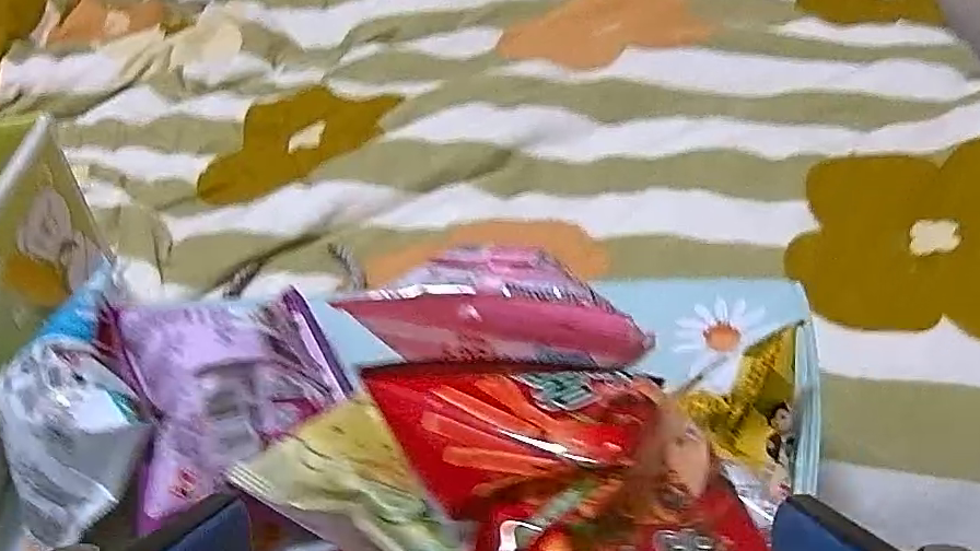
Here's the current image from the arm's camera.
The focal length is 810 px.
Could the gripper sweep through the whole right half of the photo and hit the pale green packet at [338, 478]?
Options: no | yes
no
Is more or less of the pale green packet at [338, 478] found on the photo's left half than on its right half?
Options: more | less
more
